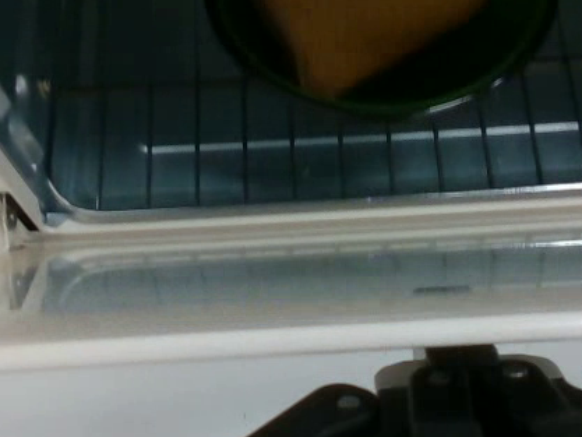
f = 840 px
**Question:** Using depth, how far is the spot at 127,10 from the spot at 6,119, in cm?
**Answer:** About 12.5 centimeters

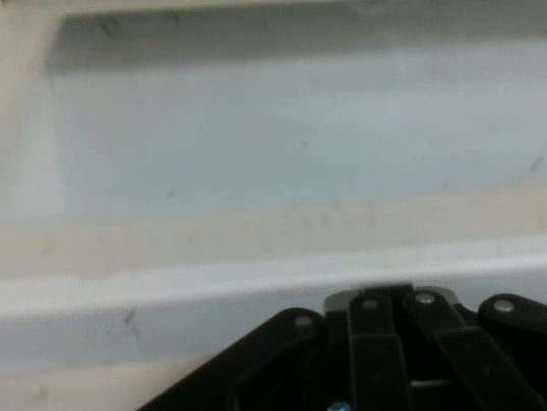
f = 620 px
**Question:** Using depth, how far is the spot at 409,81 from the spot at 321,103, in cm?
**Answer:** About 4.9 centimeters

